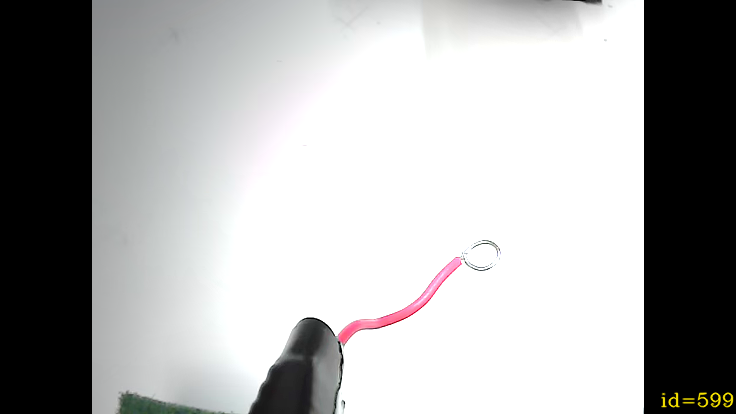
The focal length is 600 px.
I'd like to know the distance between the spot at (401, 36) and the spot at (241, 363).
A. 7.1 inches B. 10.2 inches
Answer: A
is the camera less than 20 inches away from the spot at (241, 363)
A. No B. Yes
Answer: B
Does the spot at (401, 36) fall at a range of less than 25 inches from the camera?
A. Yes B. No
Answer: A
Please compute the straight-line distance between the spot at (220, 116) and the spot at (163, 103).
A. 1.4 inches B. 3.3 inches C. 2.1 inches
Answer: A
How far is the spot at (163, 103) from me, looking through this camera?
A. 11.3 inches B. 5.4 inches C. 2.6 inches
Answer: A
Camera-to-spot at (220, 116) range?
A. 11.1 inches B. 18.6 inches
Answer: A
